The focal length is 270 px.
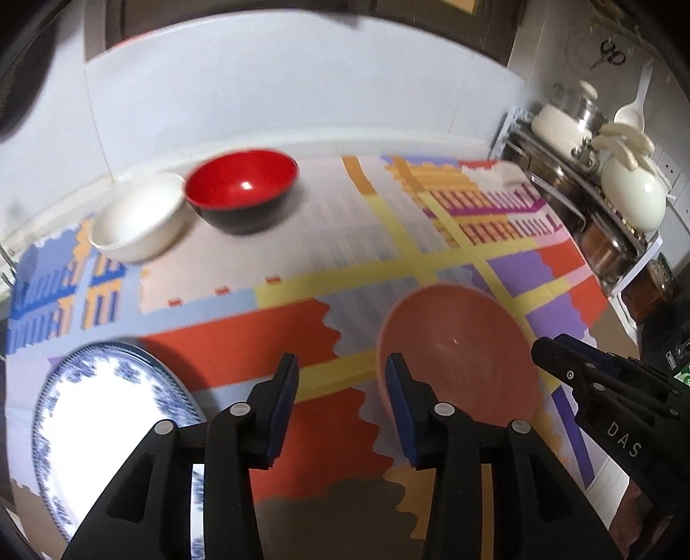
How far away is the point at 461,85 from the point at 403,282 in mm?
392

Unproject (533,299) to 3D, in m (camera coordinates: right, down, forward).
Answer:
(0.238, 0.009, 0.267)

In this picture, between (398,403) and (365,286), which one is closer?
(398,403)

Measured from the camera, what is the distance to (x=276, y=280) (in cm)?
24.0

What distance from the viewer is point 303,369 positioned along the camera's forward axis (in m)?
0.195

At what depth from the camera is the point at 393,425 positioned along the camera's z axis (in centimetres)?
17.6

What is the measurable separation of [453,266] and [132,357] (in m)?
0.322

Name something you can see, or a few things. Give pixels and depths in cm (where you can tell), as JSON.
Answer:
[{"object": "white tiled wall", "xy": [280, 99], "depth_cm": 28.3}, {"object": "white kettle", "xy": [634, 194]}, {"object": "white bowl", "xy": [138, 224], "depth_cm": 24.6}, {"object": "blue-and-white plate", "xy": [112, 422]}, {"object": "red-and-black bowl", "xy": [242, 190], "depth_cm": 27.8}, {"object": "terracotta bowl", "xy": [462, 349], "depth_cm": 20.2}]

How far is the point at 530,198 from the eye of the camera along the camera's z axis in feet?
1.322

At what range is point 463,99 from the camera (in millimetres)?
352

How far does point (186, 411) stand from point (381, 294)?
190mm

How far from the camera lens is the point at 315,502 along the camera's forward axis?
137 mm

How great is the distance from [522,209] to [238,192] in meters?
0.479

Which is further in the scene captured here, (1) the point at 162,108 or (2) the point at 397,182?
(2) the point at 397,182

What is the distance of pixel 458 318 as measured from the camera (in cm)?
19.9

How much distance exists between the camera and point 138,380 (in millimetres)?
145

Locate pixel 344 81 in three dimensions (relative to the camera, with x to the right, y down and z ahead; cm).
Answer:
(0.3, -29.7, 28.6)
